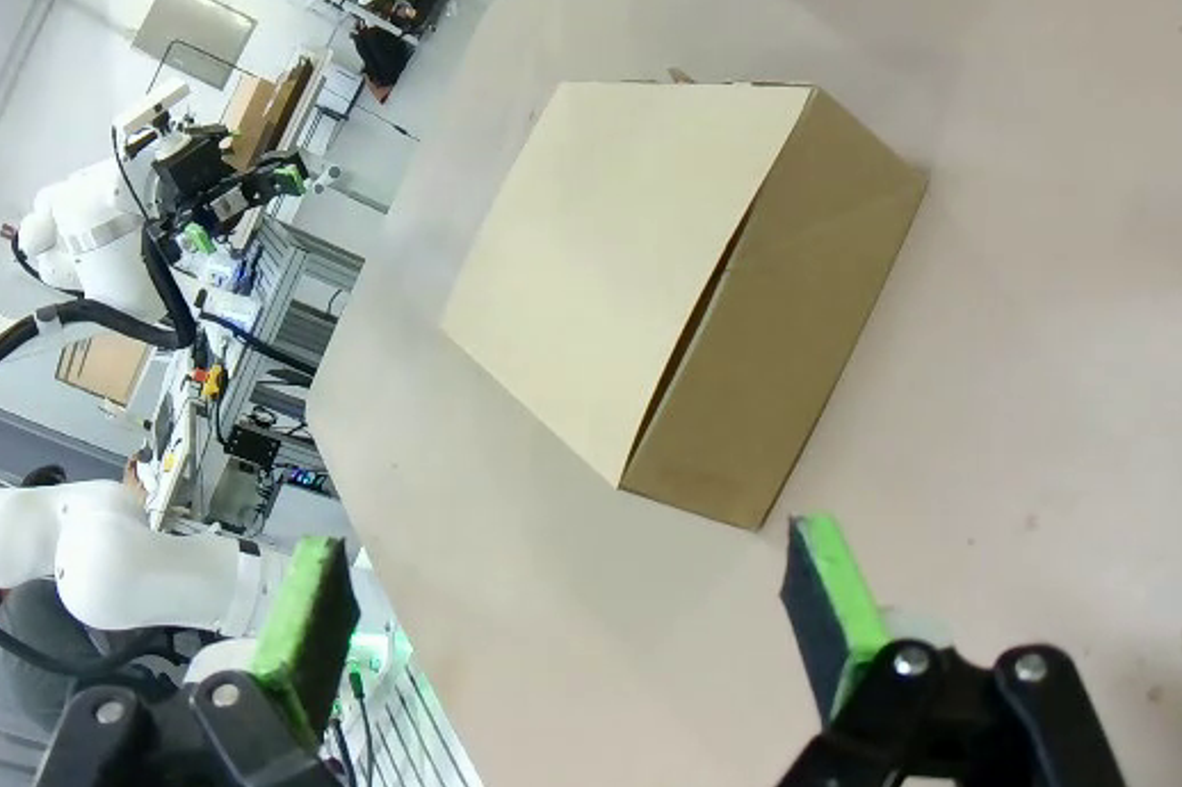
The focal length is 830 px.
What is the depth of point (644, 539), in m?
0.43
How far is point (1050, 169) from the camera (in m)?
0.29
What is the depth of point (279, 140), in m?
2.14
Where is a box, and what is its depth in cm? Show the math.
Position in the image: (683, 254)
Endpoints: (582, 456), (768, 85)
Apparent span = sqrt((768 - 582)^2 + (456 - 85)^2) = 415 px
Physical span: about 18.1 cm
Depth = focal length * physical span / apparent span = 830 * 18.1 / 415 = 36.2 cm
